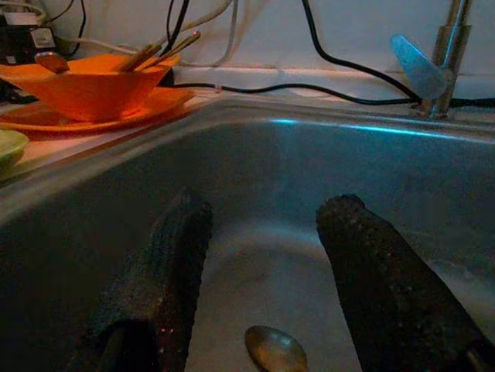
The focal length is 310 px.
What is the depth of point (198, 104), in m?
0.409
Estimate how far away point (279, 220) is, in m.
0.395
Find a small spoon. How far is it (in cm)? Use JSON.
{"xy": [277, 349], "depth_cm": 29.1}
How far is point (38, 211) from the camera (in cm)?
21.3
